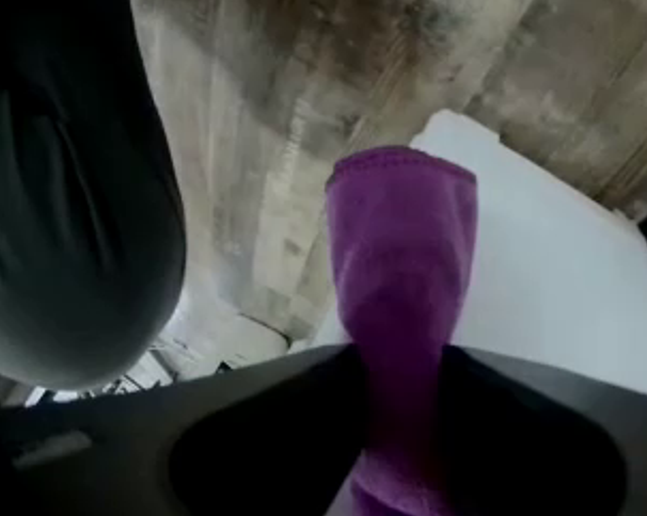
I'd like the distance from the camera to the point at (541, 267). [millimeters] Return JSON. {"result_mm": 184}
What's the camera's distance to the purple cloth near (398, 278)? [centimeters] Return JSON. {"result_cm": 10}
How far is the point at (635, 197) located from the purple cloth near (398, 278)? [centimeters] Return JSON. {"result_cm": 34}
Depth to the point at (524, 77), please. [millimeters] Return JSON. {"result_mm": 215}
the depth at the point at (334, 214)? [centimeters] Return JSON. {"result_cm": 12}
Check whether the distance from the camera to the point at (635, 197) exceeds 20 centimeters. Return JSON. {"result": true}
